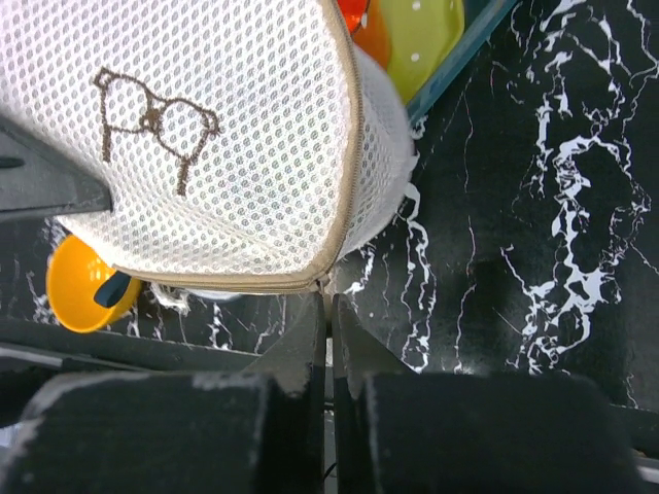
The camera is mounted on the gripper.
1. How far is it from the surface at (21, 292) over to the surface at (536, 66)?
About 26.8 in
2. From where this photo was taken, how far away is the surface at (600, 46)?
About 13.0 in
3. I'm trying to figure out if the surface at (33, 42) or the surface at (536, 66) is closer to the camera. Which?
The surface at (33, 42)
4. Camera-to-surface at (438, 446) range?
About 1.2 in
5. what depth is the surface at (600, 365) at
About 12.5 in
